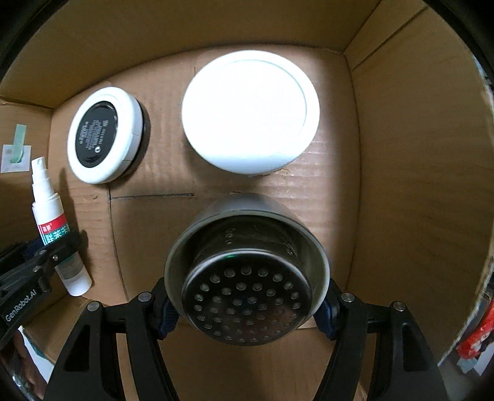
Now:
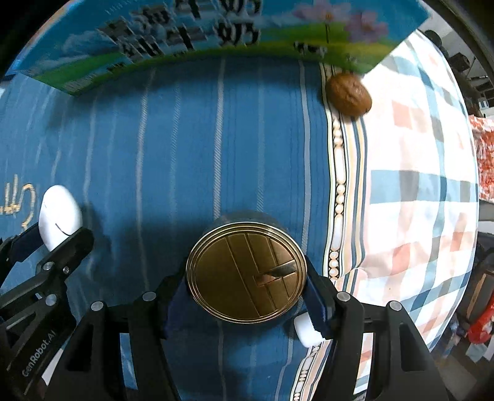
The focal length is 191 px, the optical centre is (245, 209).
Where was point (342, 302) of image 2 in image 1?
on the gripper
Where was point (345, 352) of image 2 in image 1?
on the gripper
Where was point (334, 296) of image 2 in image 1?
on the gripper
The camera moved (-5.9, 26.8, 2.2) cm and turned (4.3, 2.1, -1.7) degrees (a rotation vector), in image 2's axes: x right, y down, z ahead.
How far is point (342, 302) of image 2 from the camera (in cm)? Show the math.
Match in image 1: it moves with the camera, so can't triangulate
Estimated depth ≈ 6.6 cm
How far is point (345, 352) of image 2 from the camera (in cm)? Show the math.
Match in image 1: it moves with the camera, so can't triangulate
Estimated depth ≈ 4.0 cm
